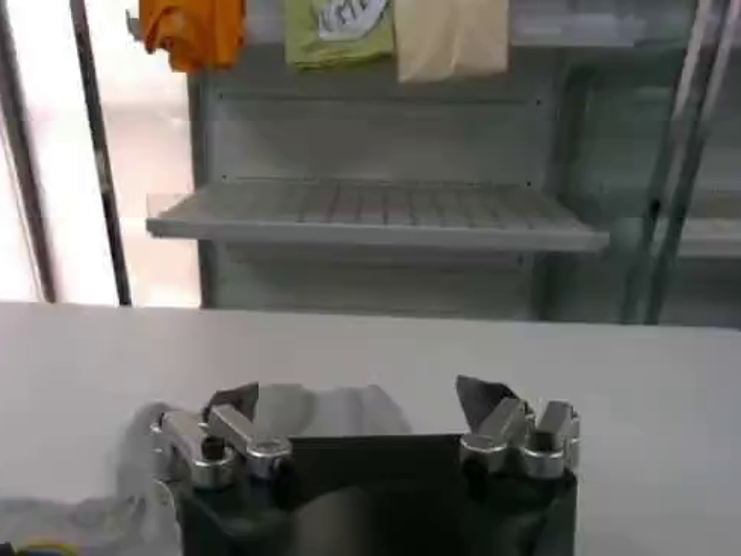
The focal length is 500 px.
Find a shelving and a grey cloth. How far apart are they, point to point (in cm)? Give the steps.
Shelving: pixel (351, 213), depth ≈ 104.1 cm
Grey cloth: pixel (120, 526), depth ≈ 24.5 cm
Gap in the image plane ≈ 29.5 cm
Depth gap = 104.1 - 24.5 = 79.6 cm
Total distance = √(gap in the image plane² + depth gap²) = √(29.5² + 79.6²) = 84.9 cm
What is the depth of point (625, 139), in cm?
91.9
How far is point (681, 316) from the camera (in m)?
1.335
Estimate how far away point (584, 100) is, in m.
1.107
